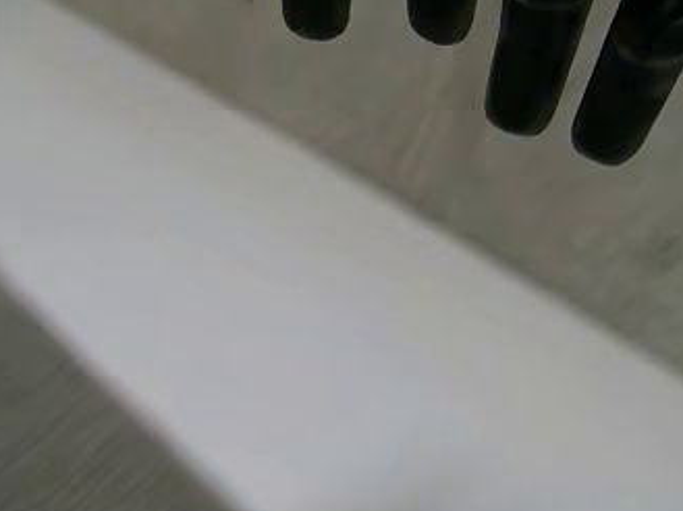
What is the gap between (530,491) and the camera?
15.94 inches

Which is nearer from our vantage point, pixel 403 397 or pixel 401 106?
pixel 403 397

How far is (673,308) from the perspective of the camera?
0.588 metres

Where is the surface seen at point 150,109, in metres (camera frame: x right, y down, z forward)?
(-0.163, -0.124, 0.700)

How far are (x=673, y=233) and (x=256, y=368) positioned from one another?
0.322 metres

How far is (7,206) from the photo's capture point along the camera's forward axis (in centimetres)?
47.7

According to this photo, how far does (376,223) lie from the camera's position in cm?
64.9

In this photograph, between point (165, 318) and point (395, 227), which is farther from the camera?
point (395, 227)

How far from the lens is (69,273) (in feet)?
1.454

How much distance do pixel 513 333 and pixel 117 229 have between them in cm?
26.8

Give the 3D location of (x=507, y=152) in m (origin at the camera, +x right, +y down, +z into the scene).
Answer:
(0.124, -0.076, 0.639)

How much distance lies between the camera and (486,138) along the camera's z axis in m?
0.648

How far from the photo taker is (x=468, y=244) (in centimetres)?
66.8

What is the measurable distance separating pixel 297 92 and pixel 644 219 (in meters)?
0.314

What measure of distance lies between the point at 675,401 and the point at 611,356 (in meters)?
0.051

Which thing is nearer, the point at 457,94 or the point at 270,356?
the point at 270,356

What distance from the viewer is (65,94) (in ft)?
2.169

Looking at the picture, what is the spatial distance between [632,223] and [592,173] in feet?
0.148

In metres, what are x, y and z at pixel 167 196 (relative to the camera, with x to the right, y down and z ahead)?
(-0.120, -0.040, 0.561)

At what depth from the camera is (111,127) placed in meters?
0.636

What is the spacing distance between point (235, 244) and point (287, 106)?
0.248 m
